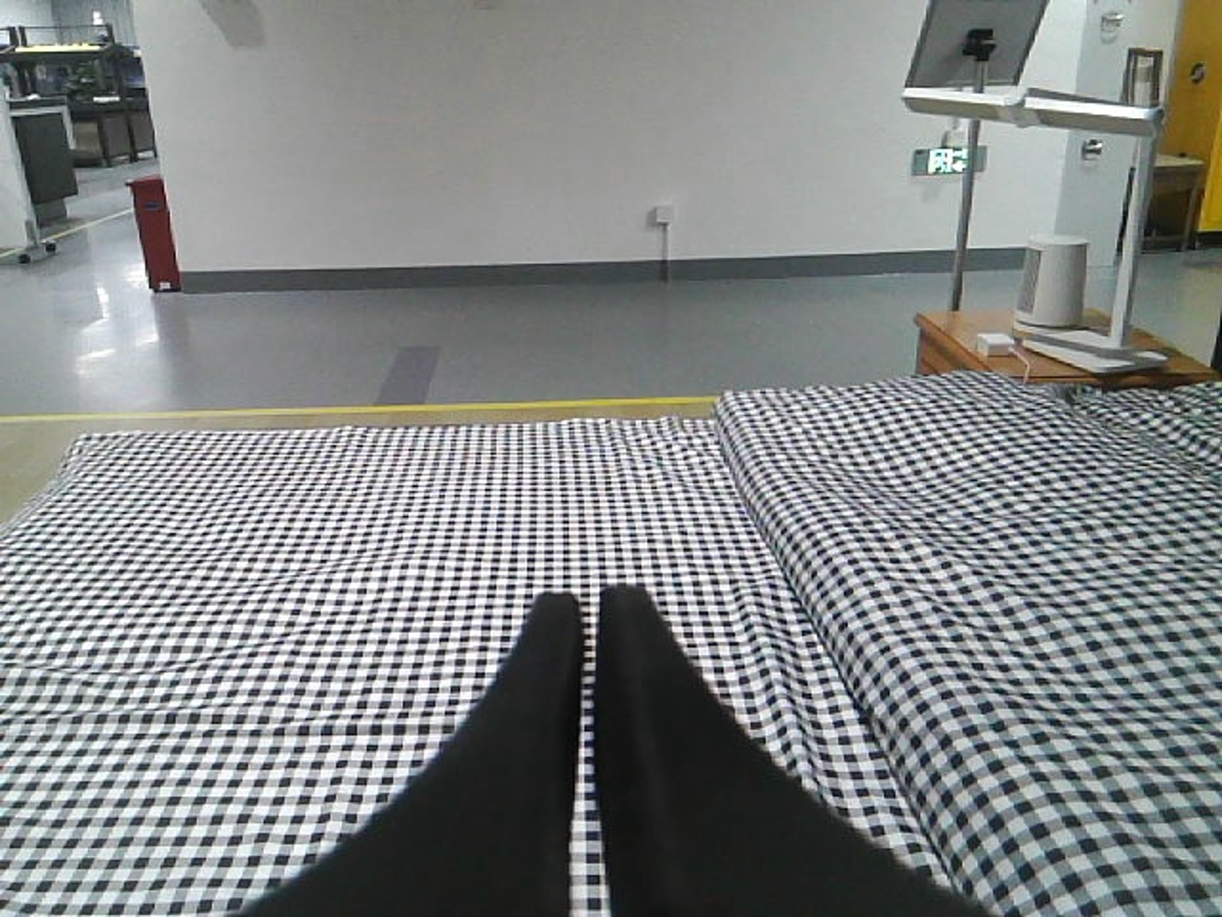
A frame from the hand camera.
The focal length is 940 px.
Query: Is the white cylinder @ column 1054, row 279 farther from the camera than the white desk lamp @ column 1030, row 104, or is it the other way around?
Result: white cylinder
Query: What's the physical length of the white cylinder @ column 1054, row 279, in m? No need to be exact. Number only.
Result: 0.2
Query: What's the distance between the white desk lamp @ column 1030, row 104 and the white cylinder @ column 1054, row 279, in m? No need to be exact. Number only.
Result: 0.5
